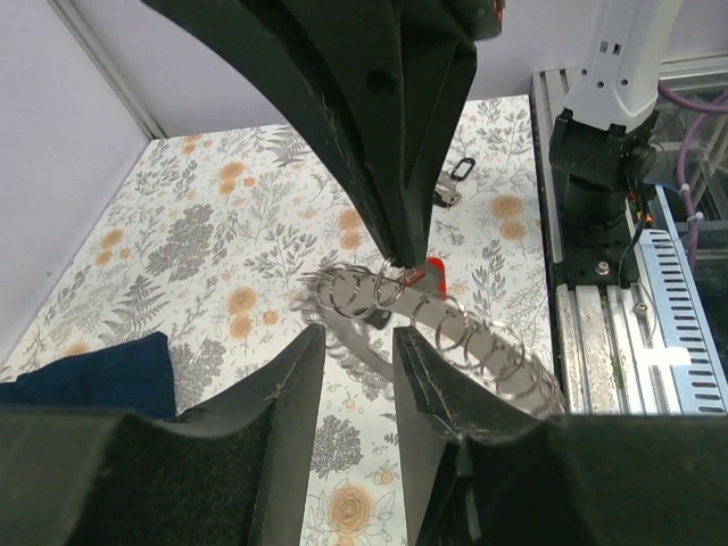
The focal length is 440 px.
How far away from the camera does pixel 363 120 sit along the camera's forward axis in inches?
4.62

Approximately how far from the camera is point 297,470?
3.67 inches

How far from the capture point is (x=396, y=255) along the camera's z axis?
0.529ft

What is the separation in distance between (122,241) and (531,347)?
62.5 centimetres

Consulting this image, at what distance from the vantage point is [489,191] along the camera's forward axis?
577 millimetres

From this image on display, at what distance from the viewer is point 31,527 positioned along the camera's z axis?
28 millimetres

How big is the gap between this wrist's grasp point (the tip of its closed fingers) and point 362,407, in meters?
0.316

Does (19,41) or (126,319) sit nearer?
(126,319)

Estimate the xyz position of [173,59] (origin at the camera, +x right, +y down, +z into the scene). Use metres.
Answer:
(-0.342, -0.388, 0.773)

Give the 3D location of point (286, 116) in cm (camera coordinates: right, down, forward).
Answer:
(-2.3, -4.5, 12.3)

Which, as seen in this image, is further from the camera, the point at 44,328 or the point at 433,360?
the point at 44,328

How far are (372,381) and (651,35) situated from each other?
379mm

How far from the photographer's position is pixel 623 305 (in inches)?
17.47

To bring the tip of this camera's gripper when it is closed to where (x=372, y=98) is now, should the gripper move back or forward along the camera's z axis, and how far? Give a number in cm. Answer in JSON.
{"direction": "back", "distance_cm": 3.8}

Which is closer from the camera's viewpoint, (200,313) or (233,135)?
(200,313)

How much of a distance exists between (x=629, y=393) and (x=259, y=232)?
48.8 cm

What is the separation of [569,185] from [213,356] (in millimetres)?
446

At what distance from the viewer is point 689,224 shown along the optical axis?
480mm

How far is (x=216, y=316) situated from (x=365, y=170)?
0.472 metres

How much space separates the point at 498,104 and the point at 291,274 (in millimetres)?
417

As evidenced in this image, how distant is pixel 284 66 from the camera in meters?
0.105

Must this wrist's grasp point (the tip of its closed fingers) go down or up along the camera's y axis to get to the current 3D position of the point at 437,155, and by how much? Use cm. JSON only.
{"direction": "up", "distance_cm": 6.3}

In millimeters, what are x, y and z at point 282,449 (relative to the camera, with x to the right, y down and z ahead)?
(-15, 30, 77)

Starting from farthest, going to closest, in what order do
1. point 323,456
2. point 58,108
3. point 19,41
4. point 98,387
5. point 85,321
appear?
1. point 58,108
2. point 19,41
3. point 85,321
4. point 98,387
5. point 323,456

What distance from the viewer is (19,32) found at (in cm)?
65.6

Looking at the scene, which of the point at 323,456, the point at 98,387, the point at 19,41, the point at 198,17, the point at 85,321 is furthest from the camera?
the point at 19,41

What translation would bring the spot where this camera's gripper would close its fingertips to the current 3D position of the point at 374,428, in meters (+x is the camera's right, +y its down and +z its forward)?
(0.012, 0.127, 0.280)
